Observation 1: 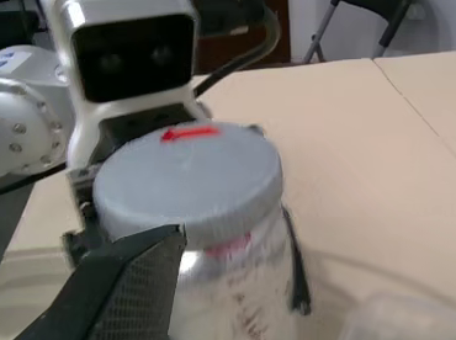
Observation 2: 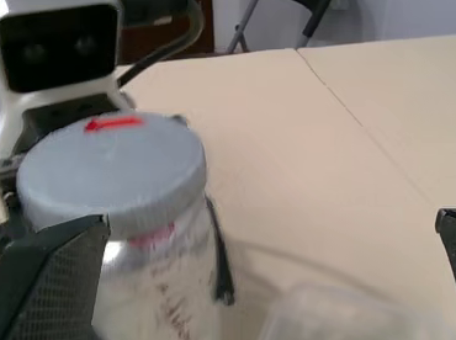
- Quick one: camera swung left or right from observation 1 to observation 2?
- Right
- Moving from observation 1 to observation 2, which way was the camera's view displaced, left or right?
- Right
